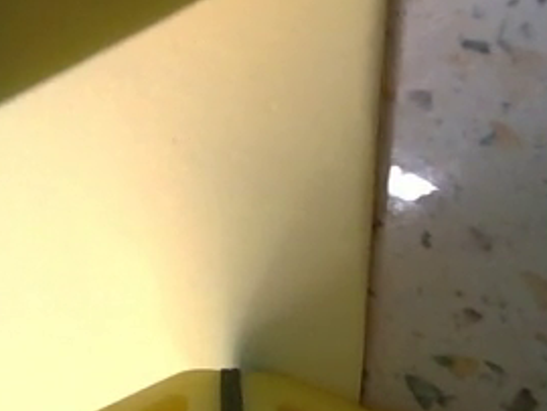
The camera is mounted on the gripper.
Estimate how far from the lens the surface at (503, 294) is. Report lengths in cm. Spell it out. Seven centimetres.
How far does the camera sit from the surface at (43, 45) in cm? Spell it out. Four centimetres.
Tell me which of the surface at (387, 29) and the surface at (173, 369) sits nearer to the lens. The surface at (387, 29).
